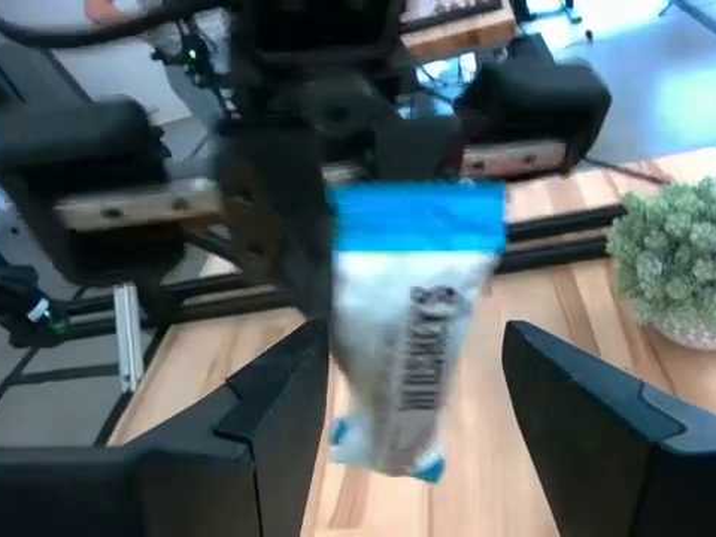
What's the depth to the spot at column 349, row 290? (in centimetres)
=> 10.0 cm
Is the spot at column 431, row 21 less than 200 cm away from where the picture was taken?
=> Yes
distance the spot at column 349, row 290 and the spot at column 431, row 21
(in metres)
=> 1.615 m
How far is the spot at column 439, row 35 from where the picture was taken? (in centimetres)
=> 140.2 cm
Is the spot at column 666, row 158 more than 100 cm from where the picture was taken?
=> No
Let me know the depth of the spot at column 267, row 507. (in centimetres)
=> 6.3 cm
